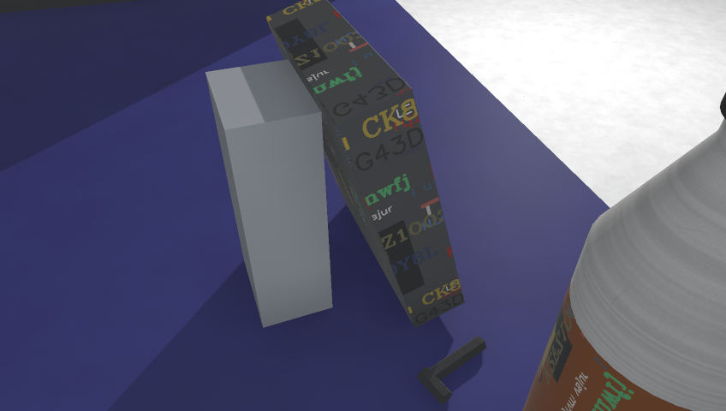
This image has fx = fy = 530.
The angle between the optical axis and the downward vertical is 50 deg.
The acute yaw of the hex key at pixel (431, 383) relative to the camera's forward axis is 54 deg.
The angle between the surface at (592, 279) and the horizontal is 89 deg.
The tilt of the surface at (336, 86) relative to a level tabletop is 17 deg.
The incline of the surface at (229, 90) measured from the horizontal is 0 deg.
